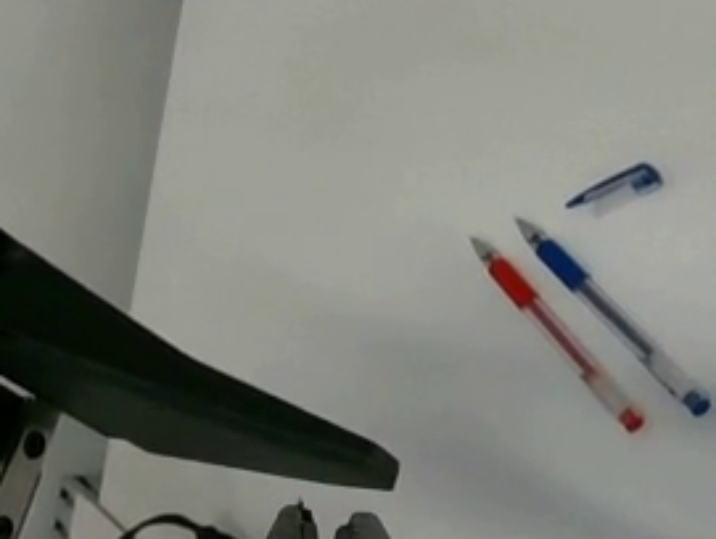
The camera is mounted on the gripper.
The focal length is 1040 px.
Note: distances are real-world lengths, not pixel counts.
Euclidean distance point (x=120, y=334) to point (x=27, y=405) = 54 mm
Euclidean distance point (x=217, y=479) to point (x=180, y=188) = 220 mm
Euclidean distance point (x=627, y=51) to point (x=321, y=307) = 244 mm
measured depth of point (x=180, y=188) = 781 mm
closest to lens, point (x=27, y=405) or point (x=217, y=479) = point (x=27, y=405)
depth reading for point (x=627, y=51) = 468 mm
